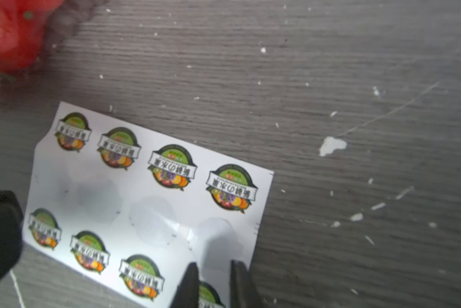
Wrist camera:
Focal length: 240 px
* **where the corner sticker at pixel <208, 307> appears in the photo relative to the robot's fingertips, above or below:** Below.
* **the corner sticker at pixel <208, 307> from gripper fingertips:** 0.02 m.
